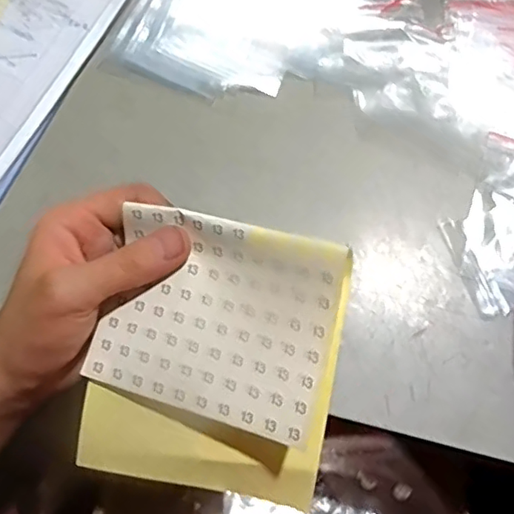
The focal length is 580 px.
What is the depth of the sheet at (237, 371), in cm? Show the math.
Endpoints: (237, 222), (188, 487)
Physical size ≈ 13.7 cm
Size in pixels = √((237 - 188)² + (487 - 222)²) = 269 px
Distance = focal length × physical size / size in pixels = 580 × 13.7 / 269 = 29.5 cm
